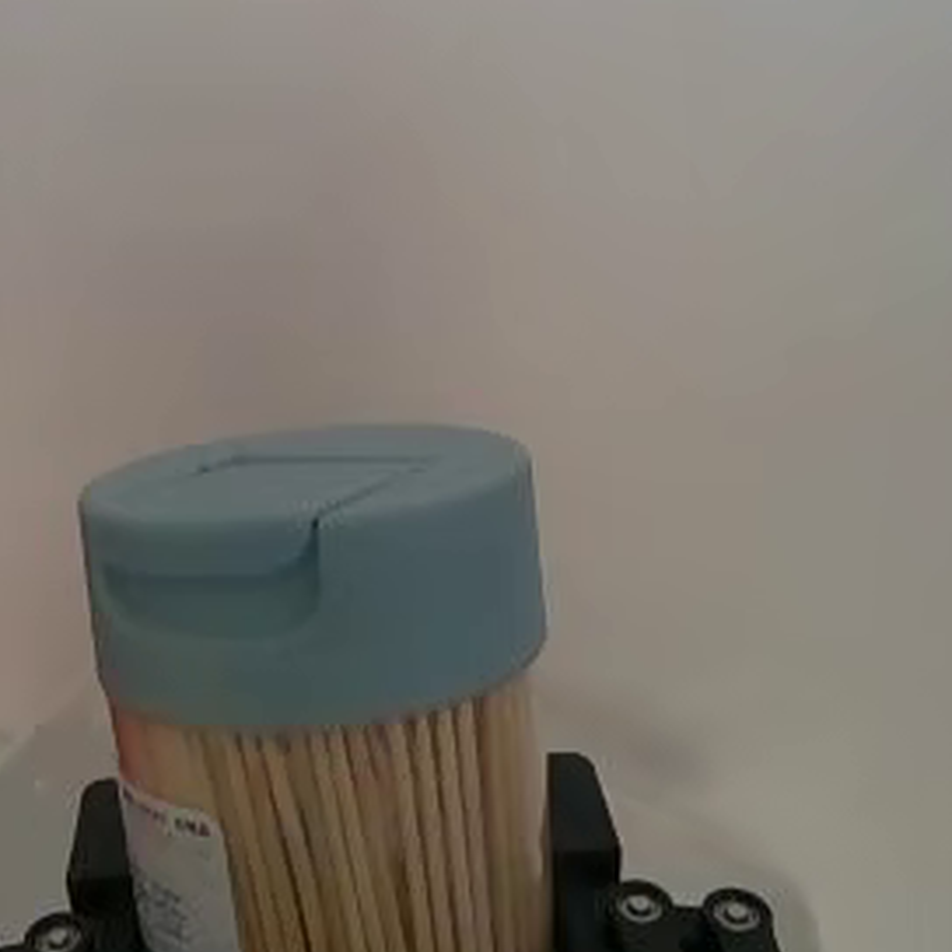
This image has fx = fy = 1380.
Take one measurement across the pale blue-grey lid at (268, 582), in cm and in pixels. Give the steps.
True size ≈ 4.6 cm
Opposite edges: (92, 599), (538, 557)
Apparent size = √((538 − 92)² + (599 − 557)²) = 448 px
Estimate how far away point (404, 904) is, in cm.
13.7
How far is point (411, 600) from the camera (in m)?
0.131
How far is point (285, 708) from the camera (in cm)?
13.0
